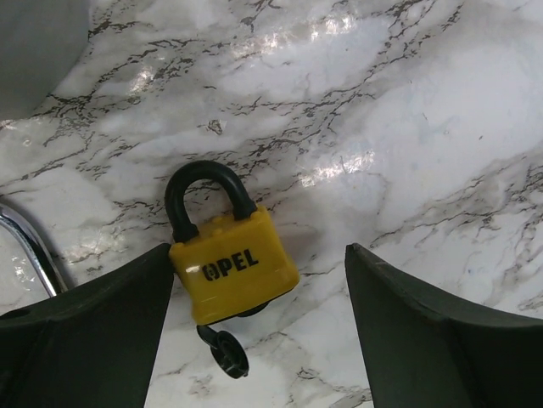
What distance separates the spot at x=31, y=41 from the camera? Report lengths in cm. 8.3 cm
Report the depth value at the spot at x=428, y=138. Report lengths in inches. 6.4 in
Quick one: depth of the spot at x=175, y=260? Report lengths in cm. 13.2 cm
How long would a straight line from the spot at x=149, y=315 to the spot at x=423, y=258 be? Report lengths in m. 0.147 m
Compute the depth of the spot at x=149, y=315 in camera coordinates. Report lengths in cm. 11.7 cm
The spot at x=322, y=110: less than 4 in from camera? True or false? False
